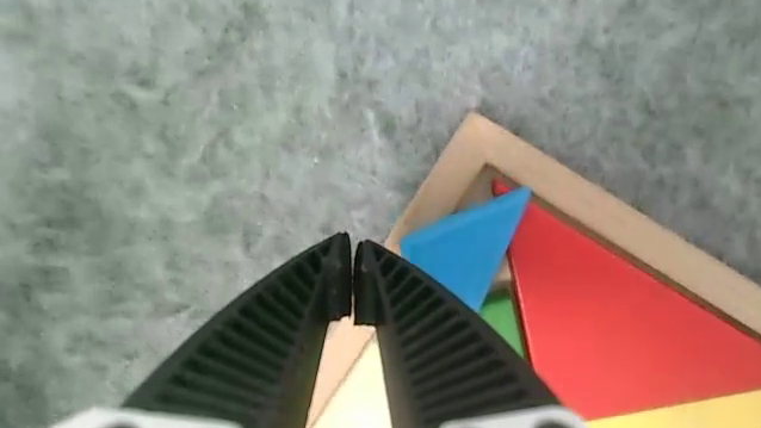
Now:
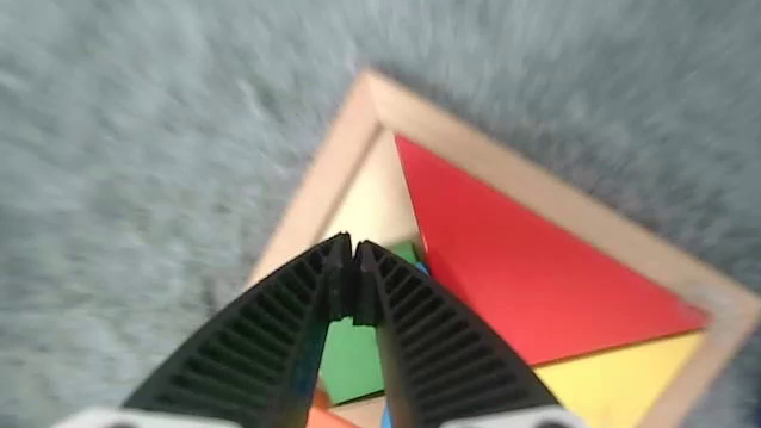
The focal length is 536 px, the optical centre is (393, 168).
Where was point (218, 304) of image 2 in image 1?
hidden
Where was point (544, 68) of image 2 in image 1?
[661, 117]
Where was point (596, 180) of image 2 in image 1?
[705, 230]
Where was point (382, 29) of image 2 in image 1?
[505, 68]
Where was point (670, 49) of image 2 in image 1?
out of view
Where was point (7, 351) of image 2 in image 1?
[92, 359]
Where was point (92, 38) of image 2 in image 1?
[224, 57]
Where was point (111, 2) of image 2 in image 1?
[247, 25]
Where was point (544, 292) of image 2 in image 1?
[651, 339]
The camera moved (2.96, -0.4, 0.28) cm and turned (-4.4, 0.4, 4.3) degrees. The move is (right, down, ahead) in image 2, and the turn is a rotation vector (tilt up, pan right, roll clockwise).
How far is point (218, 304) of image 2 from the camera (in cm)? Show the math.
In image 1: hidden, so can't triangulate
Depth by eye ≈ 15.7 cm
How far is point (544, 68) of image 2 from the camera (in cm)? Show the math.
In image 1: (661, 117)
Lens distortion: small
Without the rotation = (661, 117) rotated by (4.4, -0.4, -4.3) degrees = (653, 55)
Shift in x = 653 − 544 = 109 px
Pixels from centre = 653 − 393 = 260 px
Depth = (focal length × move right − pixels from centre × move ahead) ÷ shift = (536 × 2.96 − 260 × 0.28) ÷ 109 = (1586.56 − 72.8) ÷ 109 = 1513.76 ÷ 109 = 13.9 cm
